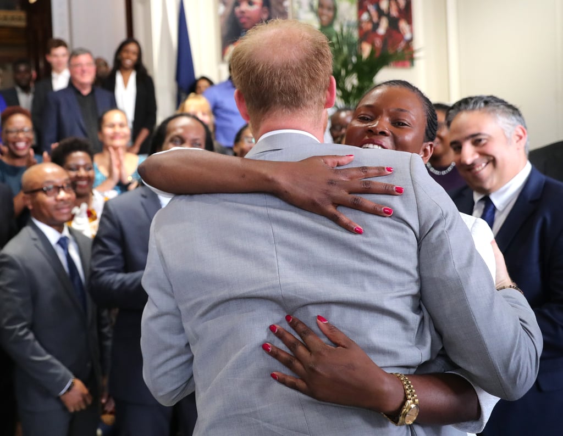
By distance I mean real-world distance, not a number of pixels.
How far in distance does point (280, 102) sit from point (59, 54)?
5789 mm

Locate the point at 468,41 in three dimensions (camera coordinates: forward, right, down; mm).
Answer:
(8891, 2475, -2337)

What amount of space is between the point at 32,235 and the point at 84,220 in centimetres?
76

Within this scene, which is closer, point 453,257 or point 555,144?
point 453,257

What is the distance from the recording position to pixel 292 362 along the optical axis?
1.29m

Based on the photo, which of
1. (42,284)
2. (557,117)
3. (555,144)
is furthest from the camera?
(557,117)

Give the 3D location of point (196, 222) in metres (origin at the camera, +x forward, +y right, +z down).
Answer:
(1.36, -0.17, 0.01)

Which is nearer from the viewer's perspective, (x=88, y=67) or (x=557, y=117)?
(x=88, y=67)

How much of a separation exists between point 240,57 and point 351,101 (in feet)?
15.9

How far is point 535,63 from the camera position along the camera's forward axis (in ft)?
26.5

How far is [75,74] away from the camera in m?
5.93

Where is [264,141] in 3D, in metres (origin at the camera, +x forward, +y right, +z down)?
(1.39, -0.04, -0.16)

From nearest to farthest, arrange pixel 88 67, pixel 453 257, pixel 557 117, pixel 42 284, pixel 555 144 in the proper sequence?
1. pixel 453 257
2. pixel 42 284
3. pixel 555 144
4. pixel 88 67
5. pixel 557 117

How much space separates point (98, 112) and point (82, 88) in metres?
0.25

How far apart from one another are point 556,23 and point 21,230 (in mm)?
6698

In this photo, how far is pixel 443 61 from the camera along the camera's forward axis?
9.09 metres

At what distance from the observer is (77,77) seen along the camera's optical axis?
593cm

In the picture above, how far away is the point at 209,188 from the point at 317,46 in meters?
0.36

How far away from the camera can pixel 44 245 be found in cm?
330

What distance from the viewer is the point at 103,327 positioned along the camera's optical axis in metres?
3.60

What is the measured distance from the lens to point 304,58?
4.40 feet

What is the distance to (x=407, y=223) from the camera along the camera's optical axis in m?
1.28

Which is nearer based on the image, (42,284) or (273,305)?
(273,305)
